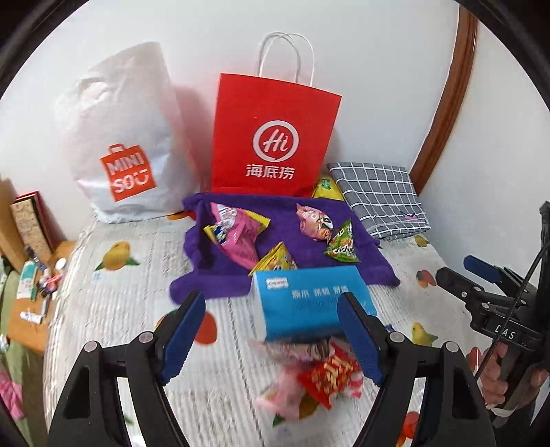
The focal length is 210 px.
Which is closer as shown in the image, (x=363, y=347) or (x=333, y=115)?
(x=363, y=347)

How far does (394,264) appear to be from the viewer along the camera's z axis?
0.41 meters

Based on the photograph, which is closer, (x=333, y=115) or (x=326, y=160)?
(x=333, y=115)

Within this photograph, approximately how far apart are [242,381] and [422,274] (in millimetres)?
437

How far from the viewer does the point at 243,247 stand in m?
0.31

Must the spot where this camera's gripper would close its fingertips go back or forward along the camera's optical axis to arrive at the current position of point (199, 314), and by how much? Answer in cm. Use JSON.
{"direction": "back", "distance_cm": 2.9}

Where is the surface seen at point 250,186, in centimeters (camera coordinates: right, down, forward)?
(-4.3, -10.6, 41.8)

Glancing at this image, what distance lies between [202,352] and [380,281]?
0.32m

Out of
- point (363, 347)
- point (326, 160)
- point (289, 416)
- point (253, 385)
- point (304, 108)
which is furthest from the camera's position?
point (326, 160)

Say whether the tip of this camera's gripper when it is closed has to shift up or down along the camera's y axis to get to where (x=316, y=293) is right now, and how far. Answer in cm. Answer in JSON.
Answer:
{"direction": "down", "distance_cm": 3.1}

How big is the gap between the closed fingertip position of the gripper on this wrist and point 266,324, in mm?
97

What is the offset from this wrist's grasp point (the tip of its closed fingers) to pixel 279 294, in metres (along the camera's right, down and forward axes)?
(0.009, 0.028, 0.107)

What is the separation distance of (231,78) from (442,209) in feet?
2.44

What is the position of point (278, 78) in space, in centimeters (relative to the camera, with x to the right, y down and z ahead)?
(1.3, -33.7, 35.2)

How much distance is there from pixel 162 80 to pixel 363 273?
448 mm

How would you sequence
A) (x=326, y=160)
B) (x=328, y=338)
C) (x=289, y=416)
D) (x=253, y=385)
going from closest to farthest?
(x=289, y=416) < (x=253, y=385) < (x=328, y=338) < (x=326, y=160)

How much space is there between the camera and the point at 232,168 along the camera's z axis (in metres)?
0.38

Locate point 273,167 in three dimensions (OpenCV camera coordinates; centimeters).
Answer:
(0.2, -13.9, 39.8)

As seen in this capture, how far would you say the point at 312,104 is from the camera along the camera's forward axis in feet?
1.04

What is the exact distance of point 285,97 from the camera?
11.82 inches

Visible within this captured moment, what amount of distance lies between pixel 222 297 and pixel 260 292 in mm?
76

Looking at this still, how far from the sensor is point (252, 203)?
1.401ft

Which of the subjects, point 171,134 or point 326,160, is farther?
point 326,160

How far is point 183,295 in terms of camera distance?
0.833 feet

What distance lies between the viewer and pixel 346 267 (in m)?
0.29

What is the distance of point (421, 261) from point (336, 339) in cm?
35.6

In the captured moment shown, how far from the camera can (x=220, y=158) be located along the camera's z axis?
0.36 metres
